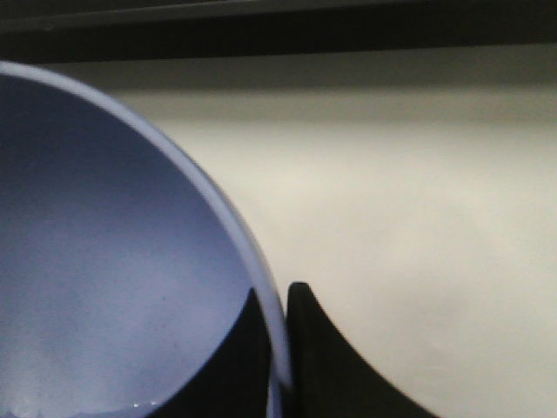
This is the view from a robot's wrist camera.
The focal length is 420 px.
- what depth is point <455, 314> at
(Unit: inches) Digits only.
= 12.5
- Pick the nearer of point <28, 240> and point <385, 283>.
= point <28, 240>
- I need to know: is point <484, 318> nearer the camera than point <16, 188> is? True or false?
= false
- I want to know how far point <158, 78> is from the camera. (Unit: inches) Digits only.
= 12.1
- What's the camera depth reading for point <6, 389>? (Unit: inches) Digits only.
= 6.2
